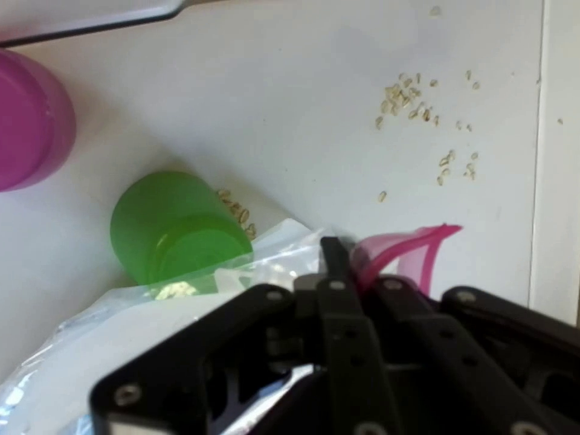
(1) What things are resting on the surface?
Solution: There is a green cup, a purple cup, a clear plastic bag and some scattered pale flakes.
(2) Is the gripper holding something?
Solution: Yes, it is.
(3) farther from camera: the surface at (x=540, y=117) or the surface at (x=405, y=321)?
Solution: surface at (x=540, y=117)
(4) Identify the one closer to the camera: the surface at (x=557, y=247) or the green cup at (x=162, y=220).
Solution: green cup at (x=162, y=220)
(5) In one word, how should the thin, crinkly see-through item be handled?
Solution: Gently
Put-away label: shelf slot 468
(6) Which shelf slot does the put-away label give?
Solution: The label gives shelf slot 468.
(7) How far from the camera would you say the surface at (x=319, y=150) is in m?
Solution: 0.330
